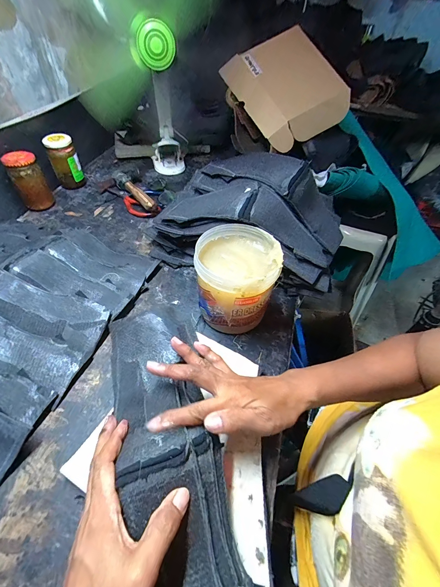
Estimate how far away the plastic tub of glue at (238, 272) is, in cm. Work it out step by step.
Opposite edges: (236, 223), (236, 334)
True size ≈ 17.0 cm
Size in pixels = 334 - 223 = 111 px
Focal length ≈ 270 px
Depth = focal length · true size / size in pixels = 270 · 17.0 / 111 = 41.4 cm
